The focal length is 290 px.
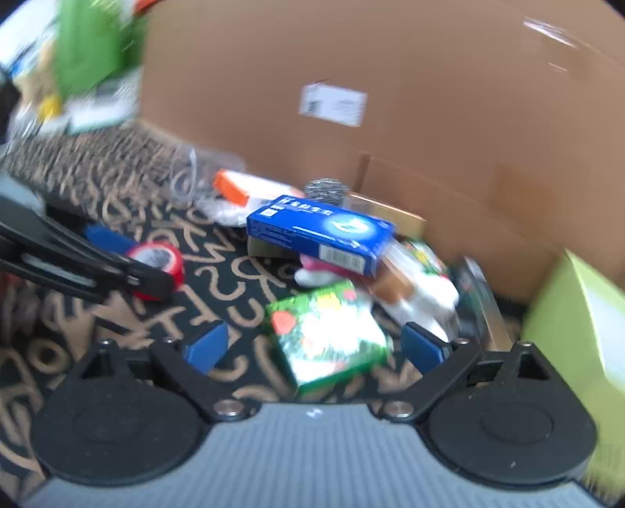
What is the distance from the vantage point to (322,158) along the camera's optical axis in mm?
344

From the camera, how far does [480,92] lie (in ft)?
0.70

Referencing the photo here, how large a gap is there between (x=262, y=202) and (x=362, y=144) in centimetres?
13.1

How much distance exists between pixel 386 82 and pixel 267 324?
0.860 feet

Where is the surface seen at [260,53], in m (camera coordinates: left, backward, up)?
(0.072, -0.333, 0.279)

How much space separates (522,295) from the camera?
256 mm

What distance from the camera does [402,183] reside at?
0.982ft

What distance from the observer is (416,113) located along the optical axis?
26.0 centimetres

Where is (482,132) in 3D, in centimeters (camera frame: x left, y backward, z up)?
(-16.3, -22.8, 11.6)

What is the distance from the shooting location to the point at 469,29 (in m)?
0.19

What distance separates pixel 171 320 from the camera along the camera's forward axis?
177 mm

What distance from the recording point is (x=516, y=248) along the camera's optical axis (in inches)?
9.72

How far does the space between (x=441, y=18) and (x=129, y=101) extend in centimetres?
80.4

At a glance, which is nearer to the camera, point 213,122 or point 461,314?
point 461,314

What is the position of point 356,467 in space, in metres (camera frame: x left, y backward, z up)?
(-0.008, -0.040, -0.037)

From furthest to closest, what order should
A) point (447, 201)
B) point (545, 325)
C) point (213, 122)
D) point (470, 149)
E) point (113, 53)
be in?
1. point (113, 53)
2. point (213, 122)
3. point (447, 201)
4. point (470, 149)
5. point (545, 325)

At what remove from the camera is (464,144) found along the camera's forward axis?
24.4 cm

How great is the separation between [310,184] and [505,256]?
22.1 centimetres

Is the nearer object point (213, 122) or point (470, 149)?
point (470, 149)

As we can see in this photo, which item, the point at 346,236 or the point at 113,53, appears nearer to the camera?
the point at 346,236

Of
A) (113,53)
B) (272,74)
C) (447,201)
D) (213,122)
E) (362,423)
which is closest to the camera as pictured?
(362,423)

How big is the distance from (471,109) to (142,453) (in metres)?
0.32

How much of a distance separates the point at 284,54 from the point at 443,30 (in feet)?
0.66
